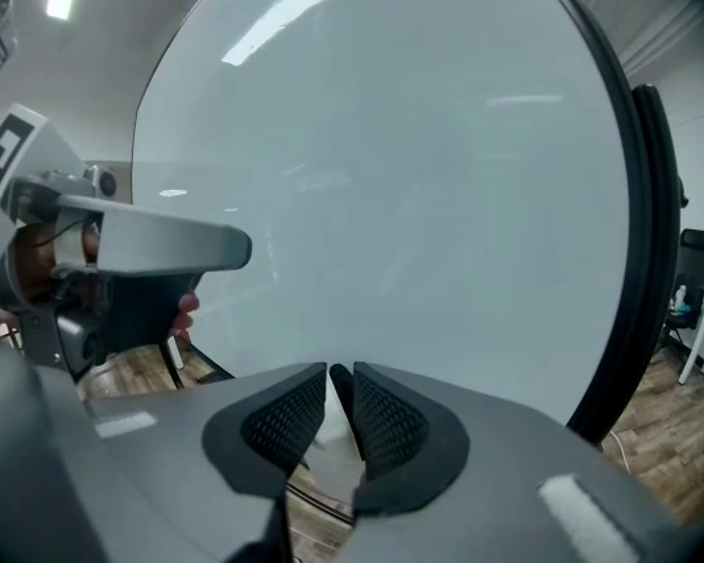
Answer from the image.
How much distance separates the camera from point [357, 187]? Around 12.5 cm
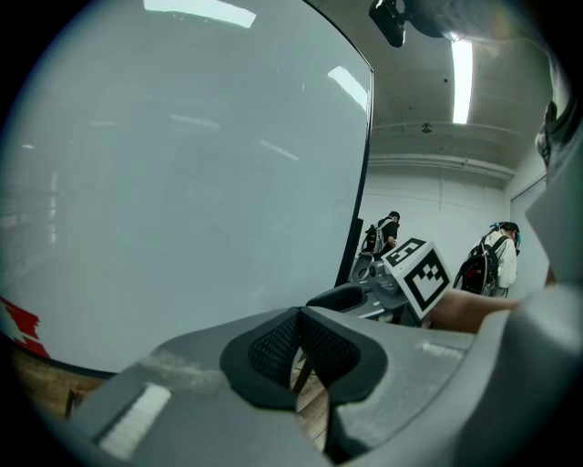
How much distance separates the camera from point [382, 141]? Around 231.2 cm
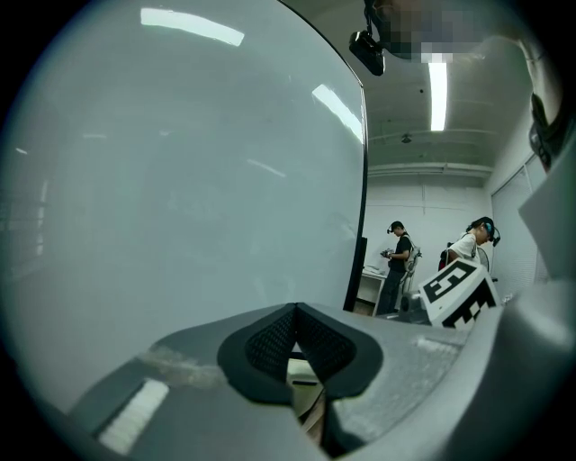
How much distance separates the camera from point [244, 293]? Around 12.7 cm
